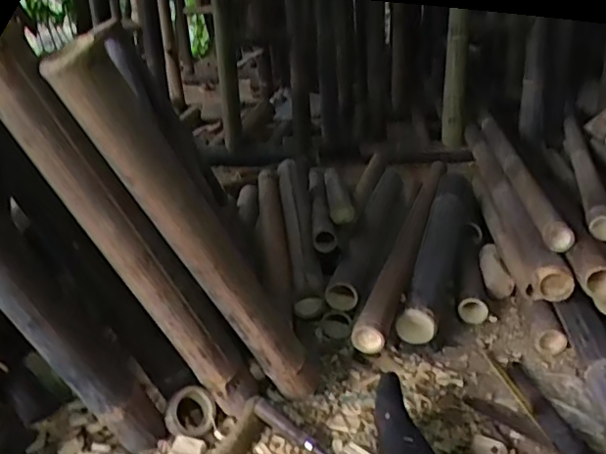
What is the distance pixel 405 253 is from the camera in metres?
1.175

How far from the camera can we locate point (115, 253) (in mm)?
728

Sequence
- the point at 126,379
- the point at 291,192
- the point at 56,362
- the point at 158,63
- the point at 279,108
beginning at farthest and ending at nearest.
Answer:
1. the point at 279,108
2. the point at 158,63
3. the point at 291,192
4. the point at 126,379
5. the point at 56,362

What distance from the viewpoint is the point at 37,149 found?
2.124ft

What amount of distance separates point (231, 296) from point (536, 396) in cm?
50.4

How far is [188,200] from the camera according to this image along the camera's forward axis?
703 millimetres

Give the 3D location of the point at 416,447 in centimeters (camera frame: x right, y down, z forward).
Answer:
(14.4, 27.9, 74.3)

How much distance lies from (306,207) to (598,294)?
24.13 inches

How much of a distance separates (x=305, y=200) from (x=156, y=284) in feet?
2.161

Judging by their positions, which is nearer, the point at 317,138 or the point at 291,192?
the point at 291,192

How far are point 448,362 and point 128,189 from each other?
2.042ft

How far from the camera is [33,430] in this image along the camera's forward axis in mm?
895

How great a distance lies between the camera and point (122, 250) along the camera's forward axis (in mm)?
721

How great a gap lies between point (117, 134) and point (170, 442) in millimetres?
460

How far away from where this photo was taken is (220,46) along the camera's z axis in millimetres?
1888

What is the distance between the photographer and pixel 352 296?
1.053 meters

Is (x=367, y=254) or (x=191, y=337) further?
(x=367, y=254)

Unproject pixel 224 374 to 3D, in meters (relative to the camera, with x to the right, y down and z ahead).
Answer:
(-0.114, 0.214, 0.852)

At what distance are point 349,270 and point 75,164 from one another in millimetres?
700

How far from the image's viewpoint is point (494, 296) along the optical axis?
3.894 feet

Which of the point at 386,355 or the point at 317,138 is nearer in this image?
the point at 386,355

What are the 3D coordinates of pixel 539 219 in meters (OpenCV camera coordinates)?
(0.462, -0.014, 1.148)

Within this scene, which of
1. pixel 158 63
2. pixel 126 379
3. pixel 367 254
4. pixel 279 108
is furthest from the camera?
pixel 279 108
